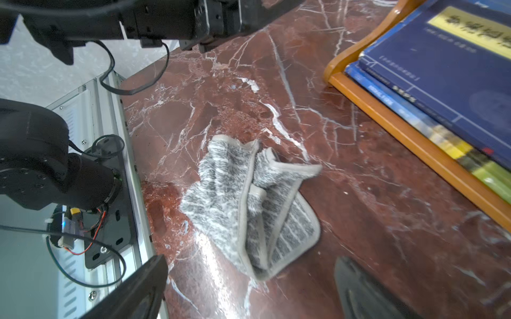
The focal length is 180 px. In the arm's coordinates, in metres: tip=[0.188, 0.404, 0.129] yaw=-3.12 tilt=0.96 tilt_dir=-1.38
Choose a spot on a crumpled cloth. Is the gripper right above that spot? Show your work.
Crumpled cloth: pixel (242, 198)
Going straight down, the gripper lands at: (276, 261)
Offset right in the picture ≈ -0.027 m
Offset up in the picture ≈ 0.056 m
Picture right, in the arm's axes = (cos(yaw), sin(yaw)) = (cos(-3.12), sin(-3.12)) = (-1.000, -0.022)
Picture up, in the arm's axes = (-sin(yaw), cos(yaw)) = (0.022, -1.000)
Move = offset right × picture right + offset up × picture up = -0.027 × (-1.000, -0.022) + 0.056 × (0.022, -1.000) = (0.028, -0.055) m
Goal = tip + move = (0.188, 0.404) + (0.028, -0.055) = (0.216, 0.349) m
Length of the move = √(0.028² + (-0.055)²) = 0.062 m
Lined up (within 0.02 m)? 0.062 ≥ 0.02, so no
